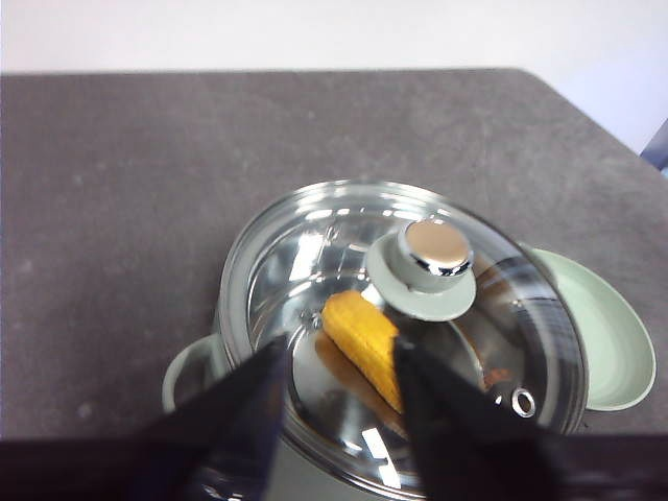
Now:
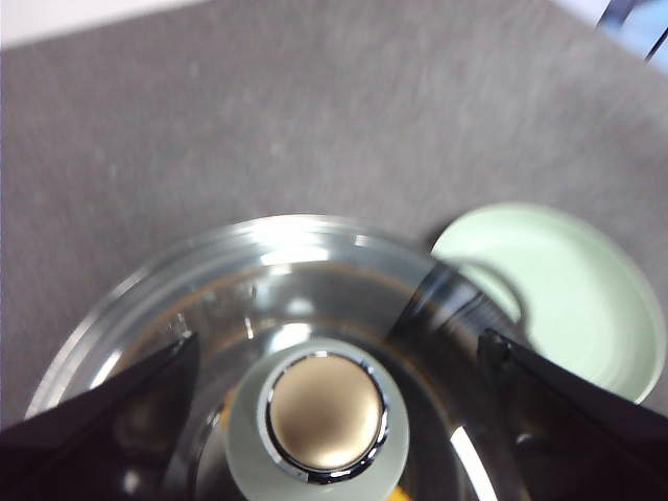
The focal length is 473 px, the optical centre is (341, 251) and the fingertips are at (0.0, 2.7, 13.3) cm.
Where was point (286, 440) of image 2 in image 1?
[416, 250]
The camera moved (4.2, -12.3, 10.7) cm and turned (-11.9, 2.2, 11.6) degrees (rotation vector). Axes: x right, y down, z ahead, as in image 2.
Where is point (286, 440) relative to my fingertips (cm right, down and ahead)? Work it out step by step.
Match in image 1: (416, 250)
Lens distortion: small
Corrected for the turn = (416, 250) rotated by (11.9, -2.2, -11.6) degrees = (387, 137)
Shift in y = 137 - 440 = -303 px
Pixels from centre = 137 - 251 = -114 px
Depth = (focal length * move down - pixels from centre * move ahead) / shift = (473 * (-12.3) - (-114) * 10.7) / (-303) = (-5817.9 - (-1219.8)) / (-303) = -4598.1 / (-303) = 15.2 cm
Right of the camera = (x - centre x) * depth / focal length = (286 - 341) * 15.2 / 473 = -1.8 cm
Down from the camera = (y - centre y) * depth / focal length = (440 - 251) * 15.2 / 473 = 6.1 cm
From the fingertips = (right, down, depth) - fingertips = (-1.8, 6.1, 15.2) - (0.0, 2.7, 13.3) = (-1.8, 3.4, 1.9) cm
Would the fingertips close on that exact spot? no
